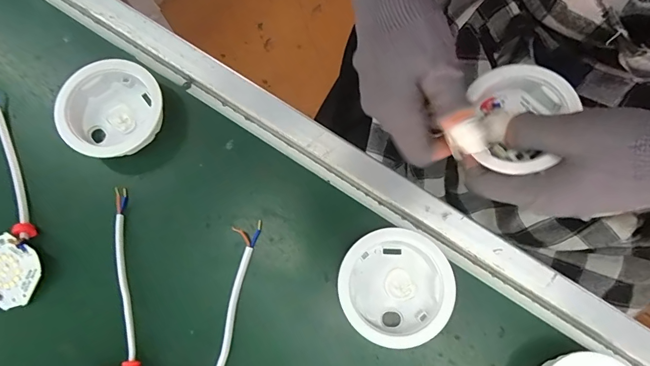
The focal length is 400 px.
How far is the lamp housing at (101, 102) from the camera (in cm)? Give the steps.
Opposite edges: (54, 108), (162, 108)
Actual size ≈ 8.0 cm
Size in the image = 162 - 54 = 108 px
Depth = focal length * actual size / size in the image = 400 * 8.0 / 108 = 29.6 cm
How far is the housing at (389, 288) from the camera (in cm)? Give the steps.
Opposite edges: (396, 227), (396, 349)
Actual size ≈ 8.1 cm
Size in the image = 349 - 227 = 122 px
Depth = focal length * actual size / size in the image = 400 * 8.1 / 122 = 26.6 cm
